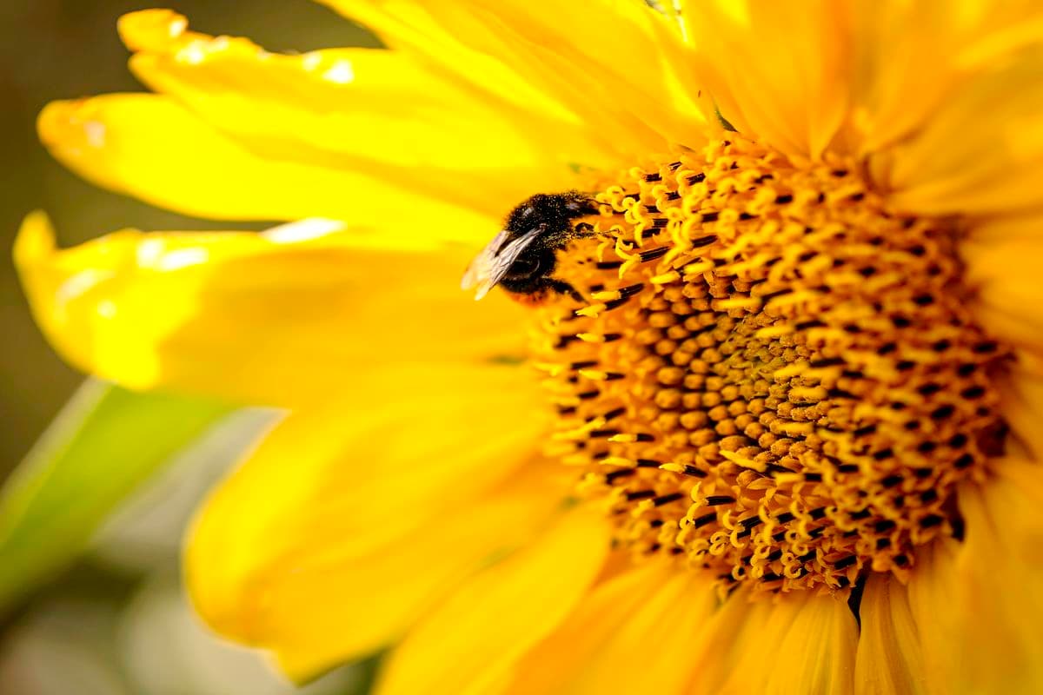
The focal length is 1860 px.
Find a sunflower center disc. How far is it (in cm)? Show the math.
Pixel: (770, 370)
Edge pixels: (590, 220), (958, 520)
Apparent size = √((958 − 590)² + (520 − 220)²) = 475 px
True size ≈ 4.6 cm
Depth = focal length × true size / apparent size = 1860 × 4.6 / 475 = 18.0 cm
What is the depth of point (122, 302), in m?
0.211
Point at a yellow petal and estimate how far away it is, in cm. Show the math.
Pixel: (256, 309)
Edge pixels: (27, 293), (520, 322)
Apparent size = √((520 − 27)² + (322 − 293)²) = 494 px
True size ≈ 5.6 cm
Depth = focal length × true size / apparent size = 1860 × 5.6 / 494 = 21.1 cm
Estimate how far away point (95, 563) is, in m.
0.271
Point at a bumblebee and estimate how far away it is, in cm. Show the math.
Pixel: (531, 247)
Edge pixels: (474, 298), (589, 196)
Apparent size = √((589 − 474)² + (298 − 196)²) = 154 px
True size ≈ 1.6 cm
Depth = focal length × true size / apparent size = 1860 × 1.6 / 154 = 19.3 cm
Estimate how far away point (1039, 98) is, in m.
0.155
